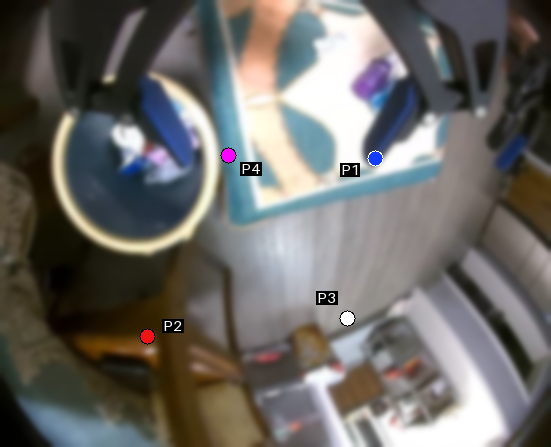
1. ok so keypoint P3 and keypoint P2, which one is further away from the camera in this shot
keypoint P3
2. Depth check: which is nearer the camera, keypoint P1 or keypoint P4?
keypoint P1
